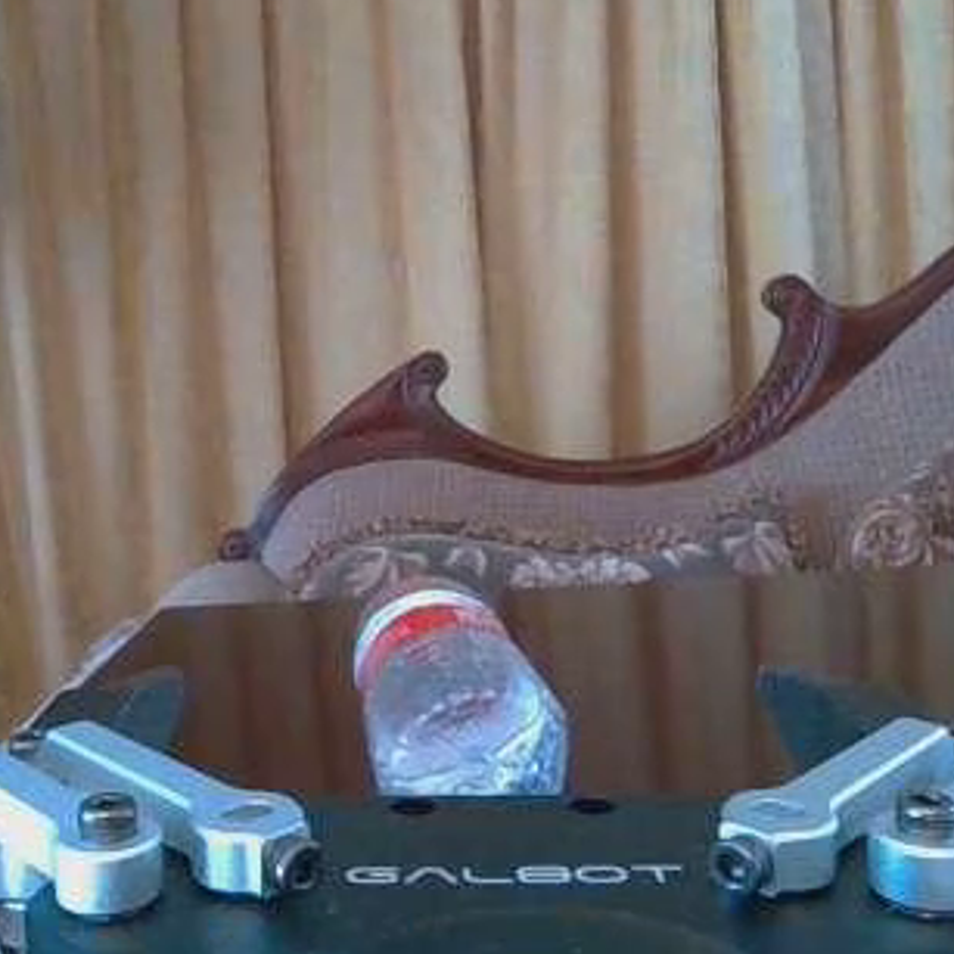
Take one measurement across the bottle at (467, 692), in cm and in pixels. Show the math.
True size ≈ 6.8 cm
Endpoints: (358, 692), (551, 692)
Apparent size = 551 − 358 = 193 px
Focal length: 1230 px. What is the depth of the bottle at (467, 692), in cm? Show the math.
Depth = focal length × true size / apparent size = 1230 × 6.8 / 193 = 43.3 cm
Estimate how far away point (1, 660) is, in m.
2.51
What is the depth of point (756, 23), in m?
2.31
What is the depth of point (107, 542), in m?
2.51
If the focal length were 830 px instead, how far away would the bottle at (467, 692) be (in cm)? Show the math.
Depth = focal length × true size / apparent size = 830 × 6.8 / 193 = 29.2 cm
